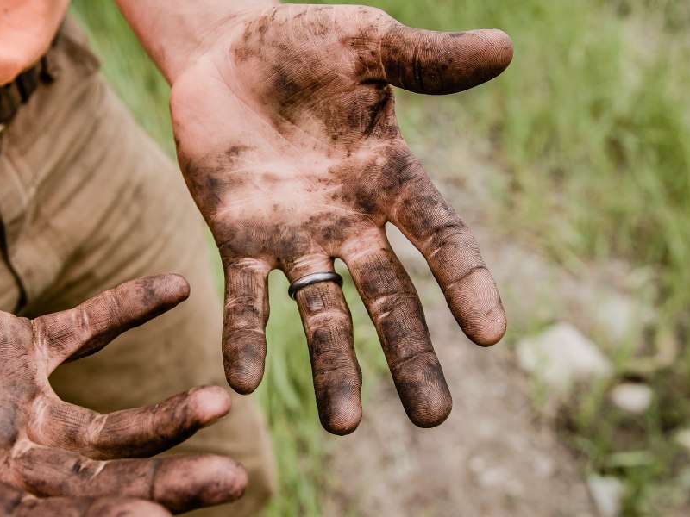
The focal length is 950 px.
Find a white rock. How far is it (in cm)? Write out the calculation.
Pixel: (562, 358)
Edge pixels: (517, 350), (611, 366)
Size in pixels = sqrt((611 - 517)**2 + (366 - 350)**2) = 95 px
Real size ~ 10.9 cm
Distance = focal length * real size / size in pixels = 950 * 10.9 / 95 = 109.0 cm
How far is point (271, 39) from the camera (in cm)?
64.5
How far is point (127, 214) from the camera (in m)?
0.752
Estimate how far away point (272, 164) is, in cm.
65.4
